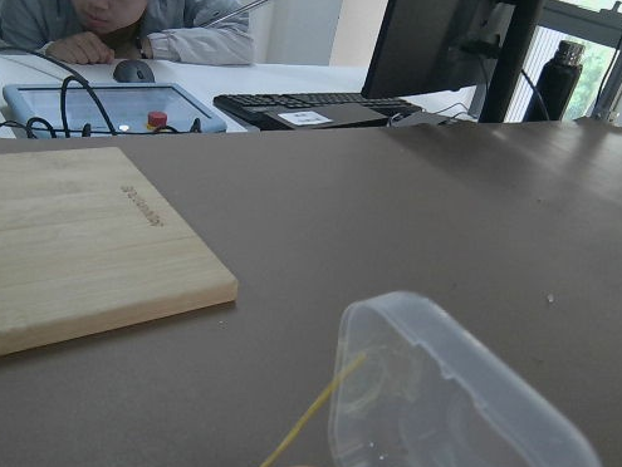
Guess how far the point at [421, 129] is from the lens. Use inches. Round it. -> 34 inches
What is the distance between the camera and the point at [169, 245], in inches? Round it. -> 17 inches
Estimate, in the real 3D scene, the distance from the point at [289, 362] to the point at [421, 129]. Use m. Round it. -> 0.59 metres
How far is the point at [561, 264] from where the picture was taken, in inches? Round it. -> 22 inches
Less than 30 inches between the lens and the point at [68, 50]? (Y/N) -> N
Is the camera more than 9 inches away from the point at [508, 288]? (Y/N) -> Y
